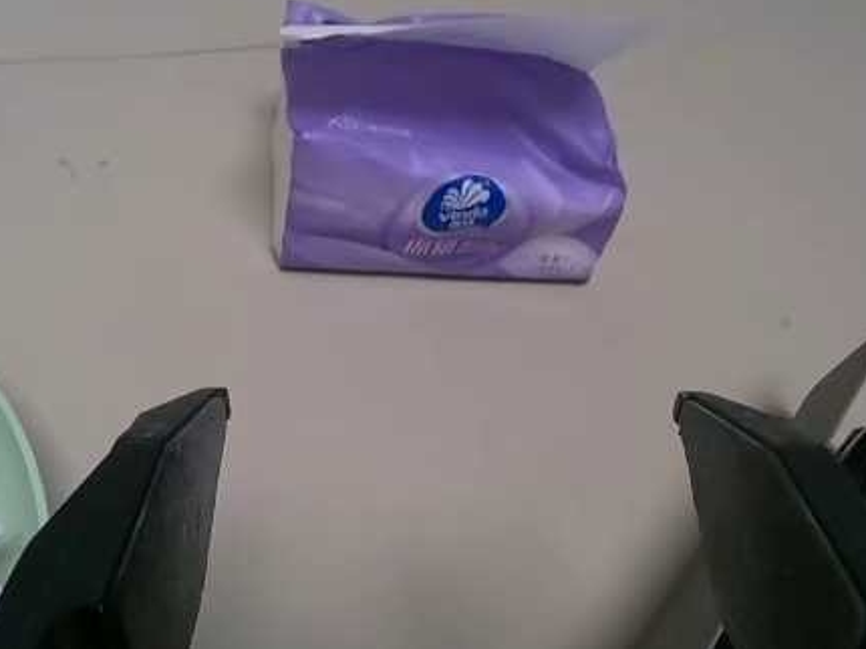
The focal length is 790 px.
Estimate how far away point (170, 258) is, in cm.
26.8
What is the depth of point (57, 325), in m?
0.24
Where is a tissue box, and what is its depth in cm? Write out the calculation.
Position in the image: (446, 142)
Edge pixels: (277, 134), (615, 156)
Size in pixels = √((615 - 277)² + (156 - 134)²) = 339 px
Actual size ≈ 11.2 cm
Distance from the camera = focal length × actual size / size in pixels = 790 × 11.2 / 339 = 26.1 cm
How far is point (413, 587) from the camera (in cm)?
20.1
